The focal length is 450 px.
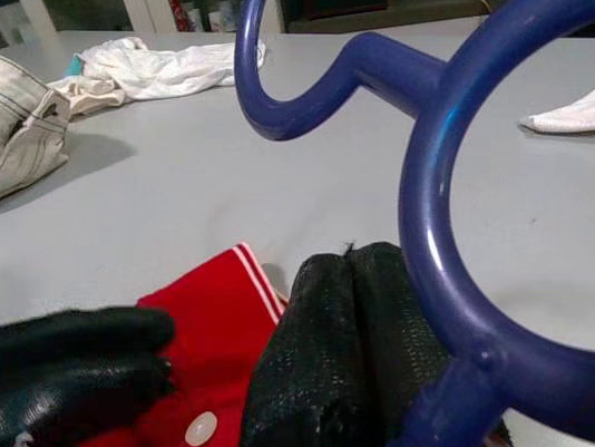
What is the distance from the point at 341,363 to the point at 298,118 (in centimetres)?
3.8

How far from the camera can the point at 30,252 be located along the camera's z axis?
0.333m

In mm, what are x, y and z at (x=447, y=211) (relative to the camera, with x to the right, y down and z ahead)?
(20, -2, 60)

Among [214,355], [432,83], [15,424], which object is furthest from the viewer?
[214,355]

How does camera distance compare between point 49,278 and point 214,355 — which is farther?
point 49,278

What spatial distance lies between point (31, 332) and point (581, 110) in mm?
399

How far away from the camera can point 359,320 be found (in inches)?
2.85

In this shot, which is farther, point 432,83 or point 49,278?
point 49,278

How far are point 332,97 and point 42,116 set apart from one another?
1.361 feet

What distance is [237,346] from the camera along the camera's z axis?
0.681 feet

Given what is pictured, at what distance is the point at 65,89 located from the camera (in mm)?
577

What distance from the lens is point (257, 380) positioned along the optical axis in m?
0.062

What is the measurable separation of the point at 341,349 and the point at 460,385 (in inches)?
0.63

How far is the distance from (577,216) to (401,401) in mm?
262

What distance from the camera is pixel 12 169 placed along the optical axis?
0.400 m

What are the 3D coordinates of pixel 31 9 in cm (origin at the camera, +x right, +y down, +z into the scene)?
(-76.4, -61.6, 131.8)

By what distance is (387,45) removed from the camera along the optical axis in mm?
64

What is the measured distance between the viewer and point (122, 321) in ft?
0.539

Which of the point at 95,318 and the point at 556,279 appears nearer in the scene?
the point at 95,318

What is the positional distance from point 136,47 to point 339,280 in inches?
29.19

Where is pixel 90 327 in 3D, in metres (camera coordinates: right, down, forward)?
(-0.071, 0.036, 0.157)

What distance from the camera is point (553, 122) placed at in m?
0.352

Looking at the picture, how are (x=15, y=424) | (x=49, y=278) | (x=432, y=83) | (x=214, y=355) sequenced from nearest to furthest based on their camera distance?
1. (x=432, y=83)
2. (x=15, y=424)
3. (x=214, y=355)
4. (x=49, y=278)
